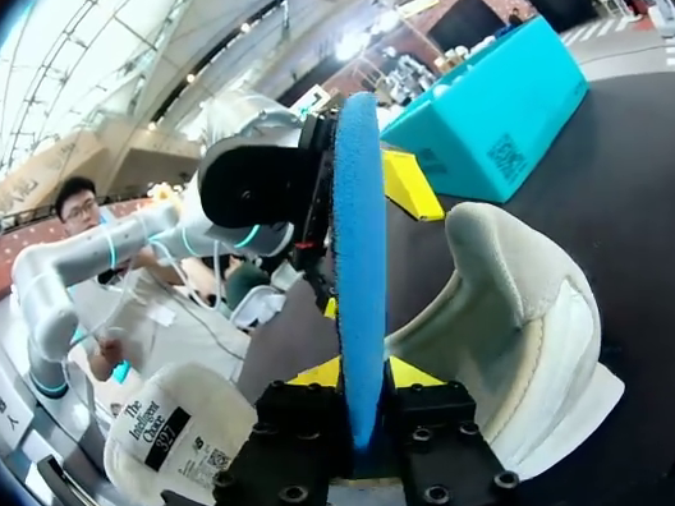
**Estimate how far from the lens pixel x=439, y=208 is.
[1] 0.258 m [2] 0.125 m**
[2]

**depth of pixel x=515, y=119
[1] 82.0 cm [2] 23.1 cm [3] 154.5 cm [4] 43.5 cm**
[2]

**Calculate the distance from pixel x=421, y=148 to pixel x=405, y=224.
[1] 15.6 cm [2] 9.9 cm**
[1]

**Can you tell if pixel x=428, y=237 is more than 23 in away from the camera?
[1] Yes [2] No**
[2]

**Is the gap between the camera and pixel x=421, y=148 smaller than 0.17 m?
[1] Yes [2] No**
[2]

